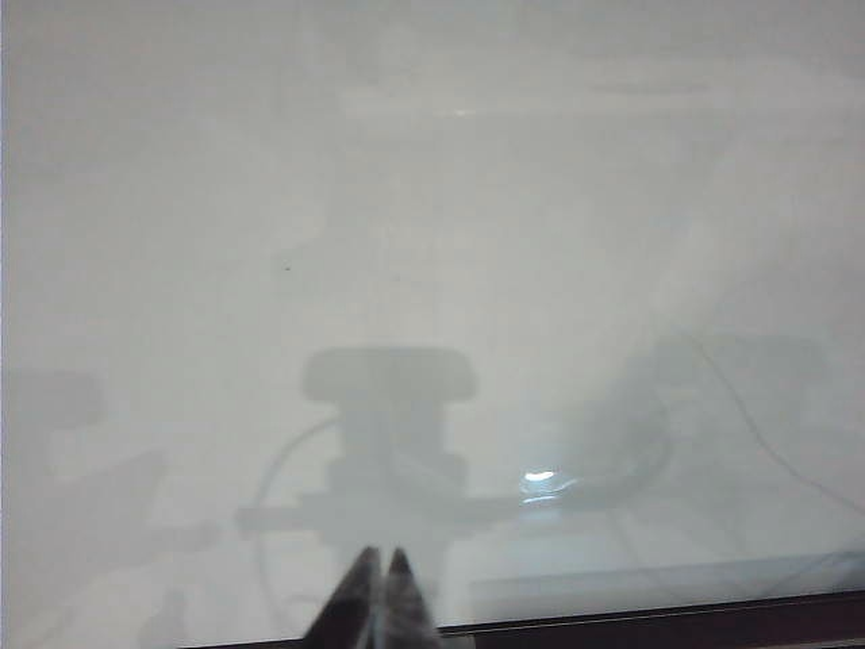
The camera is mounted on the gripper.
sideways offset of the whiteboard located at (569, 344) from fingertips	Right: 6.8 cm.
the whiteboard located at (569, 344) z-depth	29.7 cm.
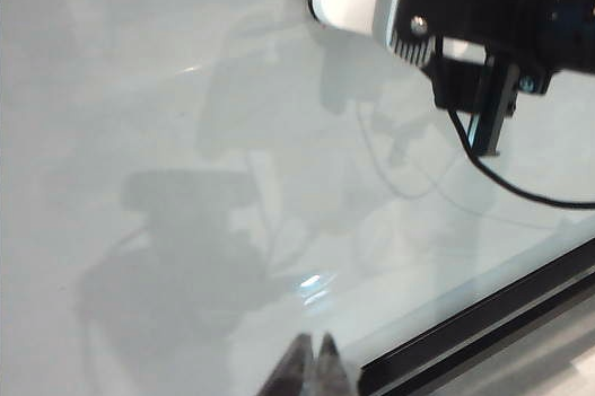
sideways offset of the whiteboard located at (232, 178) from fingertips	Left: 8.7 cm.
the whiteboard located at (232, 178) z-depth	36.3 cm.
